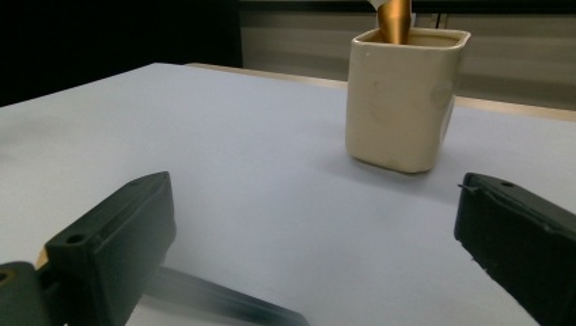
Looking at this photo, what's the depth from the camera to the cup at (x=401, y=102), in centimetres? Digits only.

22.7

